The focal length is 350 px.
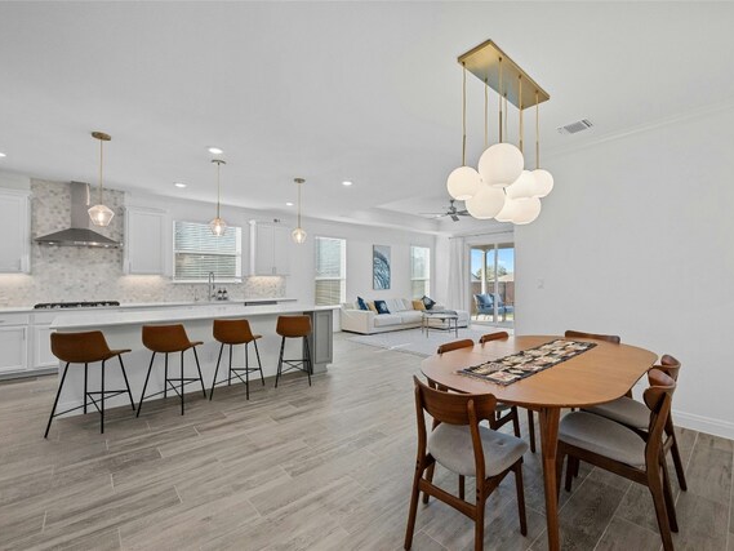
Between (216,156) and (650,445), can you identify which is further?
(216,156)

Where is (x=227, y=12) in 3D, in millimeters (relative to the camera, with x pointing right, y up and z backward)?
(-781, 1486, -1985)

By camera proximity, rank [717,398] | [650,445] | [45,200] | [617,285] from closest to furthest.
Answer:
[650,445], [717,398], [617,285], [45,200]

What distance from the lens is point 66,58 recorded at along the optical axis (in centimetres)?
242

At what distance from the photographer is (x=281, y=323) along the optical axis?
4293mm

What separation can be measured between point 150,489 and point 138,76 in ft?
9.42

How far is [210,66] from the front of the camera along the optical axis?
2.50 metres

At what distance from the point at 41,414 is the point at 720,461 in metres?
5.80

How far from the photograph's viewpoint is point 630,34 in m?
2.06

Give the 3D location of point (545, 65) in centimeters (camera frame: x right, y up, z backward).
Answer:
(125, 147, -237)

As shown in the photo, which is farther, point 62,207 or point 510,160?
point 62,207

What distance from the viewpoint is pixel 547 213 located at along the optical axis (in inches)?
157

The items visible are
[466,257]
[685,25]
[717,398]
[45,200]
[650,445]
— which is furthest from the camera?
[466,257]

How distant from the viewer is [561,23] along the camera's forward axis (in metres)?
1.99

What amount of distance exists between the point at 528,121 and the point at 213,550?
3963mm

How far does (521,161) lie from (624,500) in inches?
82.7

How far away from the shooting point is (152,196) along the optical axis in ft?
20.4

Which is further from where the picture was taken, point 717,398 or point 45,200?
point 45,200

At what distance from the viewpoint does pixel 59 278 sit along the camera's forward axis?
5.41 meters

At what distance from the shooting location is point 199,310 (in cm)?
444

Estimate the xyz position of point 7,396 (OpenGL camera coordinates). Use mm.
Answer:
(-3964, -1340, -3978)

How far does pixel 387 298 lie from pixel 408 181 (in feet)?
16.1

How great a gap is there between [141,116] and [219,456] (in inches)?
120
